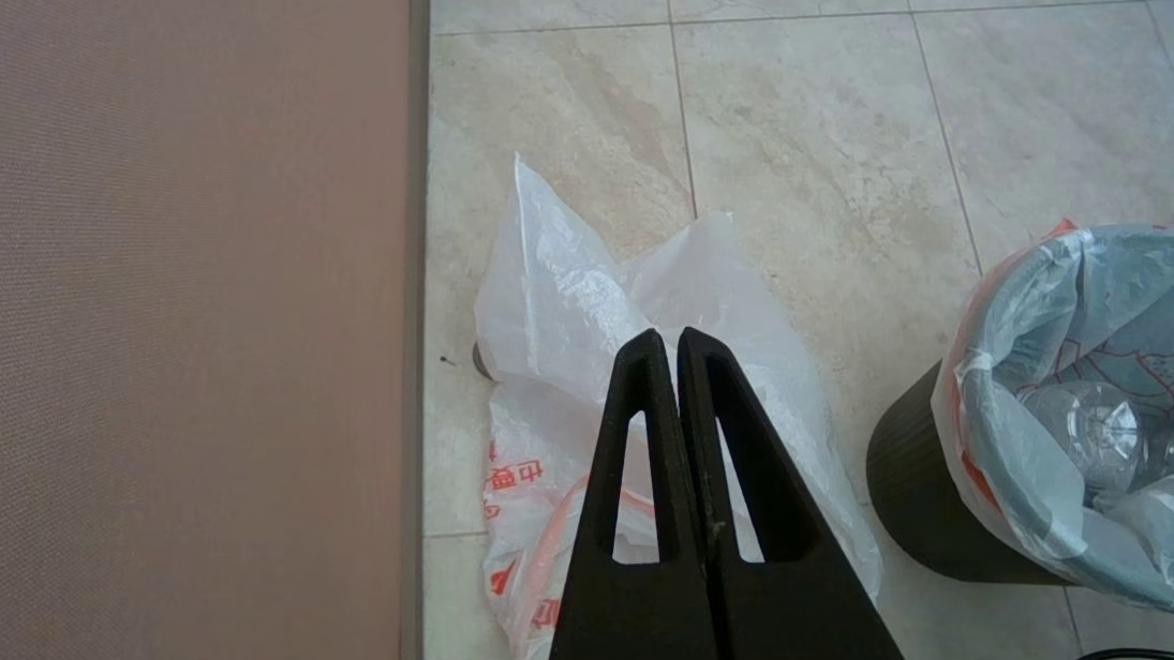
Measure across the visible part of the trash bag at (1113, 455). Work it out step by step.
Physical size ≈ 23.4 cm
Opposite edges: (1113, 226), (1113, 595)
Apparent size = 595 - 226 = 369 px
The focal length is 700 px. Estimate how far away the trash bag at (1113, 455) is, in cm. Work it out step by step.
Distance = focal length · physical size / apparent size = 700 · 23.4 / 369 = 44.4 cm
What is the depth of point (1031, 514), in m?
0.385
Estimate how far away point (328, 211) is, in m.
0.490
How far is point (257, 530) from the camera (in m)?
0.364
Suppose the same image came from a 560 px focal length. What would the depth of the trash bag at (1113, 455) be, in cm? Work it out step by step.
Distance = focal length · physical size / apparent size = 560 · 23.4 / 369 = 35.5 cm
